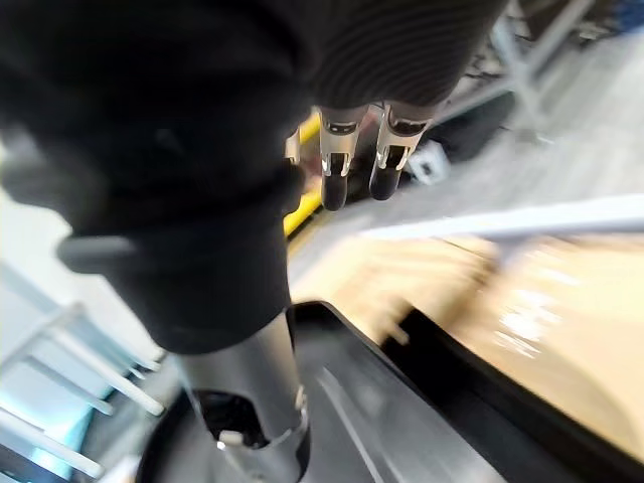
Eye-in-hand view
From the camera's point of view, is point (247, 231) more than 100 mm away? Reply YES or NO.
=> NO.
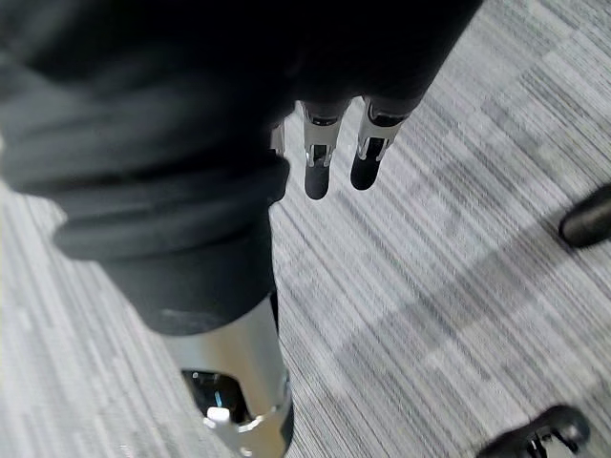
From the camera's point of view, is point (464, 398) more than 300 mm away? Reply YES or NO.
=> YES.
